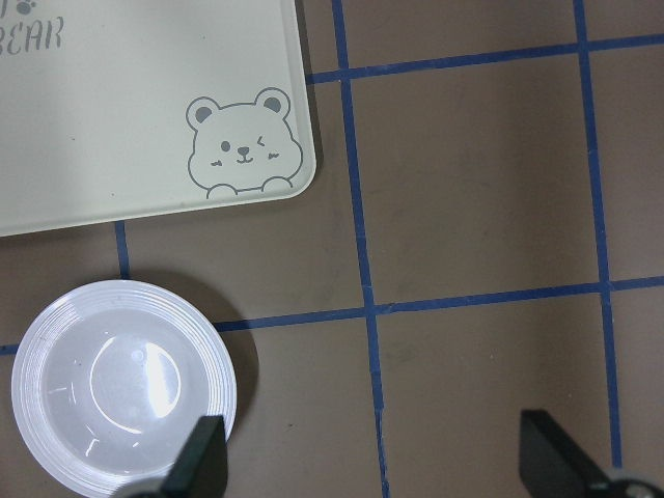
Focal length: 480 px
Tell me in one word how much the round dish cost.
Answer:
Unknown
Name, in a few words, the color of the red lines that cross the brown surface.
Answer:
They're blue, not red.
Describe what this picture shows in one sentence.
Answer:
A white tray with a winking bear drawing and a round white dish sit on a brown surface marked with a grid of blue lines, with dark gripper fingers at the bottom edge.
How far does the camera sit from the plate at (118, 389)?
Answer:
Approximately 0.498 m.
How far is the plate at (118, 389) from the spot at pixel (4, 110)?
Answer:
Approximately 0.305 m.
